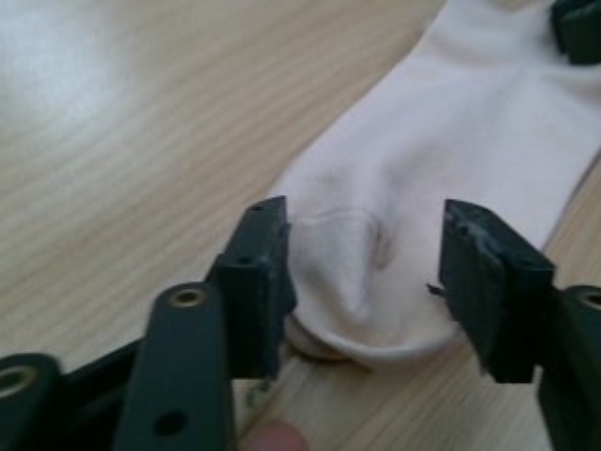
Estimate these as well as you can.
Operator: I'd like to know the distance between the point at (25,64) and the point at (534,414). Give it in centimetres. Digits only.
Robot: 20.4
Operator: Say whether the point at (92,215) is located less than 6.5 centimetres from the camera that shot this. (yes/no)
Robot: No
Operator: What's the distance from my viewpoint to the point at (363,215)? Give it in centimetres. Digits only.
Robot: 9.1
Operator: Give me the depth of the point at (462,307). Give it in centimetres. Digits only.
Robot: 8.3
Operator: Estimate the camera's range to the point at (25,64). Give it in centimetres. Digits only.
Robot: 15.7
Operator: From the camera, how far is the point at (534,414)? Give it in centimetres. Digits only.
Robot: 10.2
